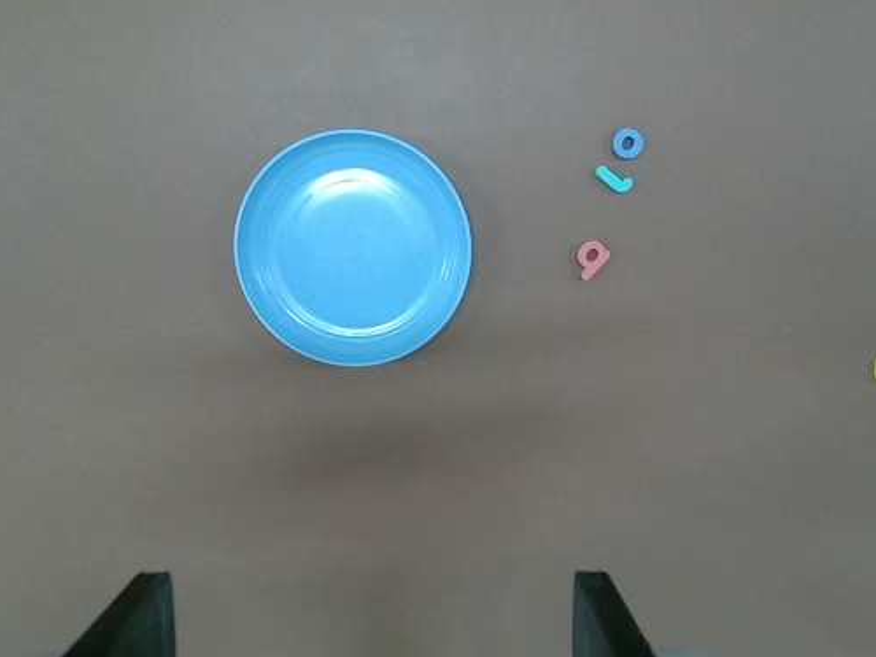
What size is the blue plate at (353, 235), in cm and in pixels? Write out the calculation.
Physical size ≈ 19.7 cm
Edges: (353, 130), (353, 365)
Apparent size = 365 - 130 = 235 px
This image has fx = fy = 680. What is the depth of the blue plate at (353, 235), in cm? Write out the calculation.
Depth = focal length · physical size / apparent size = 680 · 19.7 / 235 = 57.0 cm
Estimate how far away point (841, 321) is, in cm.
61.3
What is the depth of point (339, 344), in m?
0.592
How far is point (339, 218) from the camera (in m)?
0.581
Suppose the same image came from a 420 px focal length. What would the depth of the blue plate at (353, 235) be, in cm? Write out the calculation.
Depth = focal length · physical size / apparent size = 420 · 19.7 / 235 = 35.2 cm
